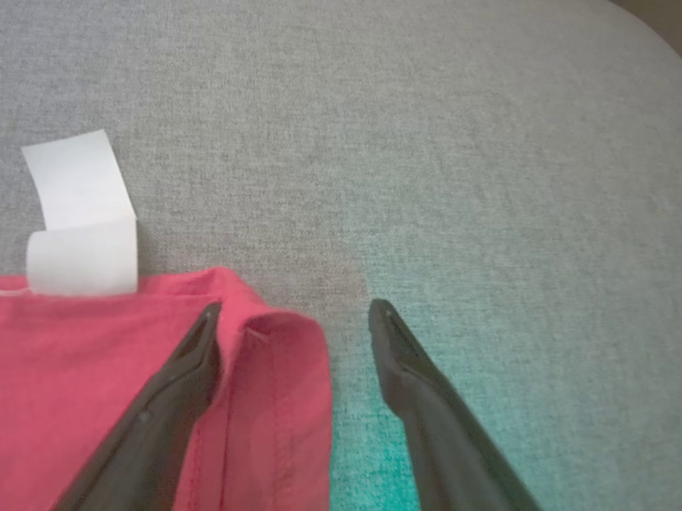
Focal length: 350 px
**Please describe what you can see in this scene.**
A piece of pinkish-red fabric with a white tag lies on a grey woven surface. Two dark gripper fingers reach in from the bottom, one of them over the fabric. Part of the grey surface has a teal tint towards the lower right.

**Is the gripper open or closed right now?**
The gripper is open, with a clear gap between its two dark fingers.

**width of the tag near (x=82, y=234) in cm? Just the number.**
2.7

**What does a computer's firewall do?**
A firewall monitors network traffic and blocks connections that aren't allowed.

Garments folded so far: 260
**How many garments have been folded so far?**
So far, 260 garments have been folded.

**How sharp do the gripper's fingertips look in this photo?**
Blurry and out of focus.

